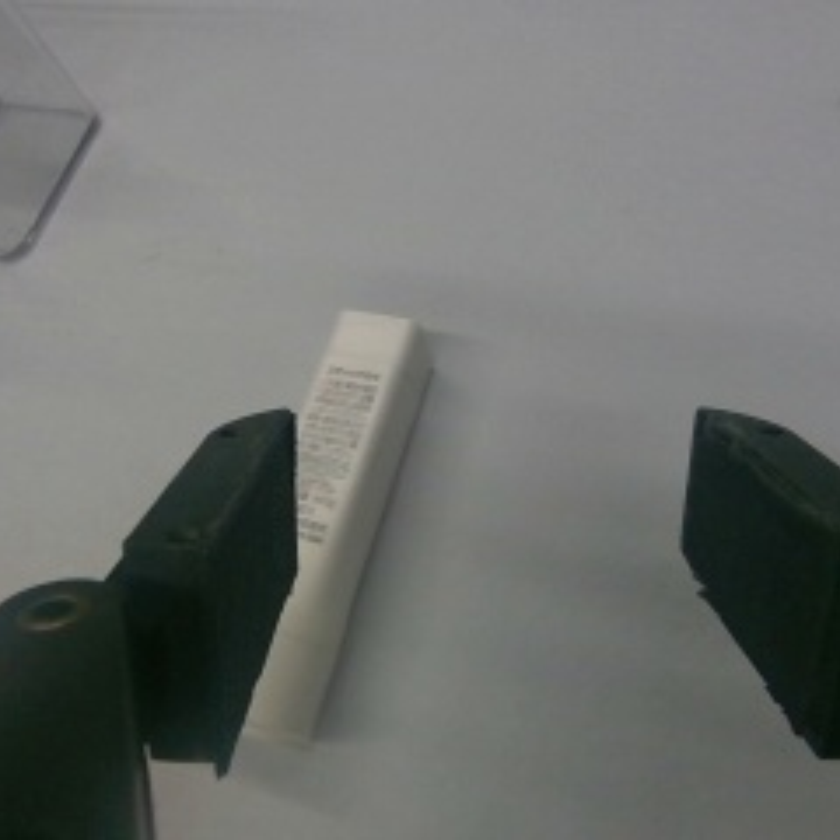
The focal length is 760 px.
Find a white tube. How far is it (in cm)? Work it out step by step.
Pixel: (344, 509)
Edges: (254, 737), (390, 317)
Size in pixels = sqrt((390 - 254)^2 + (737 - 317)^2) = 441 px
Physical size ≈ 8.6 cm
Distance = focal length * physical size / size in pixels = 760 * 8.6 / 441 = 14.8 cm
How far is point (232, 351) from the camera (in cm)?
19.4
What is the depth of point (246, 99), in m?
0.229
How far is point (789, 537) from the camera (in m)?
0.078
